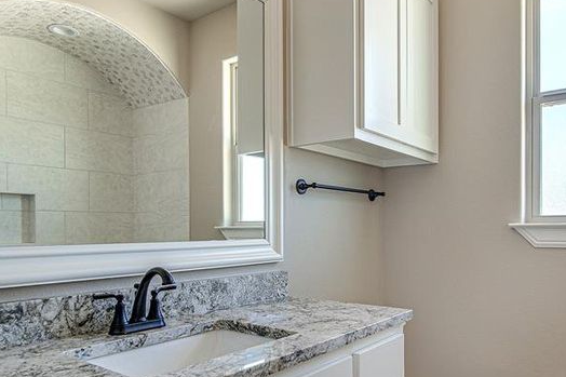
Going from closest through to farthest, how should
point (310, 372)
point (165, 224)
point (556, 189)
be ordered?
point (310, 372) → point (165, 224) → point (556, 189)

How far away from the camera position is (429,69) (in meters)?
2.15

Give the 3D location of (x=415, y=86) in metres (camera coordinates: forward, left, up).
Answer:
(2.01, -0.59, 0.44)

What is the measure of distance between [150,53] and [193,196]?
44 cm

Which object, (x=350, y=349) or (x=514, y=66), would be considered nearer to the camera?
(x=350, y=349)

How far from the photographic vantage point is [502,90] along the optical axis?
2093 mm

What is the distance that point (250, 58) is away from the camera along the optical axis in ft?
5.63

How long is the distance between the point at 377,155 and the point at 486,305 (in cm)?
88

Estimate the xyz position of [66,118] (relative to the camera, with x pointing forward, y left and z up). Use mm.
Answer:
(1224, 548, 175)

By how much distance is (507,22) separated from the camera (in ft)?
6.91

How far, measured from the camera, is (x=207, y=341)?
1282 mm

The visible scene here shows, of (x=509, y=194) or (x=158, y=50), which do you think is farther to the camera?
(x=509, y=194)

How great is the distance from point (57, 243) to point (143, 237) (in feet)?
0.77

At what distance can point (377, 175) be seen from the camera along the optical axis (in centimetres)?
239

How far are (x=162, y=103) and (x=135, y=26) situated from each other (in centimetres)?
23

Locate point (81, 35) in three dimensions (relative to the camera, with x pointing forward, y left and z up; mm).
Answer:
(1270, 522, 397)

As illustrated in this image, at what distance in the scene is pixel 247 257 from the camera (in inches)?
63.3

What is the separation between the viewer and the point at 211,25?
5.24ft

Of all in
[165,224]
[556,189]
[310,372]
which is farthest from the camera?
[556,189]

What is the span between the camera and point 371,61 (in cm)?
169

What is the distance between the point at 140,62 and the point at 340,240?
1.15 metres

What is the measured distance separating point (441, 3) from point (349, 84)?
3.34 ft

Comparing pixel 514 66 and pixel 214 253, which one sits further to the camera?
pixel 514 66
